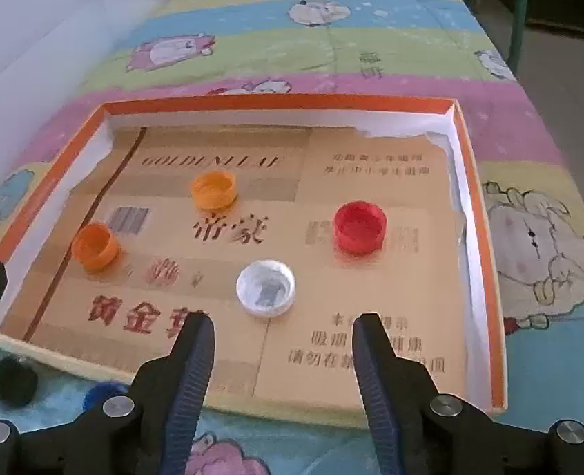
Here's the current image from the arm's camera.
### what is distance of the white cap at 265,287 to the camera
The camera sees the white cap at 265,287 at a depth of 23.0 centimetres.

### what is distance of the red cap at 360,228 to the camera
The camera sees the red cap at 360,228 at a depth of 24.8 centimetres.

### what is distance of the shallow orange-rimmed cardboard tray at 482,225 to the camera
The camera sees the shallow orange-rimmed cardboard tray at 482,225 at a depth of 21.4 centimetres.

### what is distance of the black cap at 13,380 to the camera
The camera sees the black cap at 13,380 at a depth of 20.0 centimetres.

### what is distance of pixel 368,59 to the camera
The camera sees pixel 368,59 at a depth of 41.0 centimetres.

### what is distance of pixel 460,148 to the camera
The camera sees pixel 460,148 at a depth of 26.9 centimetres.

